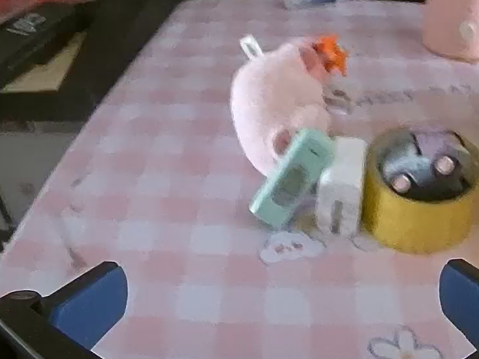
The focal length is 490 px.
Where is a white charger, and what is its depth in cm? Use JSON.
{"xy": [342, 184], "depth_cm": 29.3}
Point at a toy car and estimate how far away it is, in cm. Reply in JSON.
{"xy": [419, 165], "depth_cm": 28.4}
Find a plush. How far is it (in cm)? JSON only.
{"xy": [272, 106], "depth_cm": 33.6}
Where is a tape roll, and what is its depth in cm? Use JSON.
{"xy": [419, 211], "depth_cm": 27.9}
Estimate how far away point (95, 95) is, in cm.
46.8
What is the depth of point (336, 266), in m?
0.292
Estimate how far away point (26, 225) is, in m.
0.318
